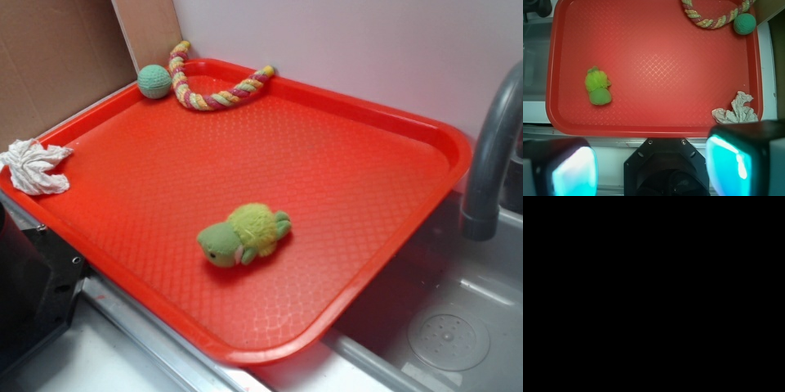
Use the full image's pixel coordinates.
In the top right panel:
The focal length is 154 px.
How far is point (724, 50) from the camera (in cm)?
30.8
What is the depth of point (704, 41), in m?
0.309
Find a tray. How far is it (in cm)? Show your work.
Position in the image: (651, 128)
Opposite edges: (548, 61), (759, 61)
Size in the image = 759 − 548 = 211 px
Actual size ≈ 41.4 cm
Depth = focal length × actual size / size in the image = 154 × 41.4 / 211 = 30.2 cm
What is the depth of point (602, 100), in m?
0.279
